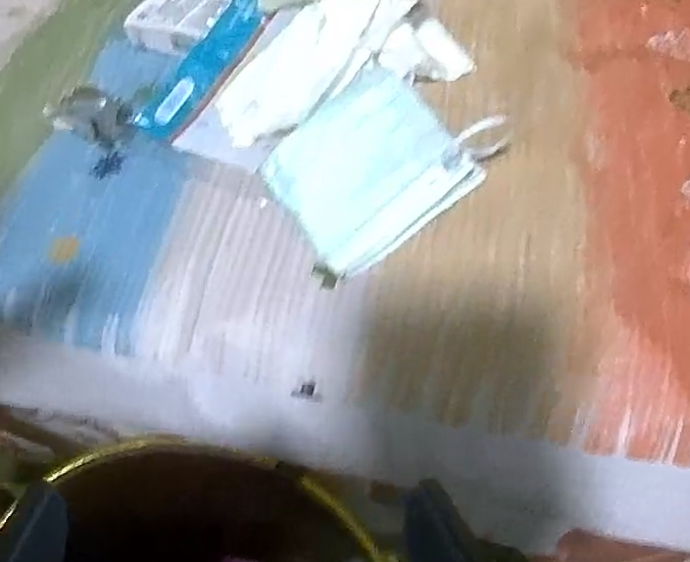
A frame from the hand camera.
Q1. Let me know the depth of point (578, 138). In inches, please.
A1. Point (578, 138) has a depth from the camera of 12 in.

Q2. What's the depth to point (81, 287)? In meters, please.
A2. The estimated depth of point (81, 287) from the camera is 0.29 m.

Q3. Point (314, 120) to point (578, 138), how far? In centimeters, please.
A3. Going straight from point (314, 120) to point (578, 138) covers 14 cm.

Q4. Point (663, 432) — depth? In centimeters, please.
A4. Point (663, 432) appears at a camera distance of 24 cm.

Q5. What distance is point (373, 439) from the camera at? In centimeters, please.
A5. The camera is separated from point (373, 439) by 26 cm.

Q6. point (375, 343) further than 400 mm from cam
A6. no

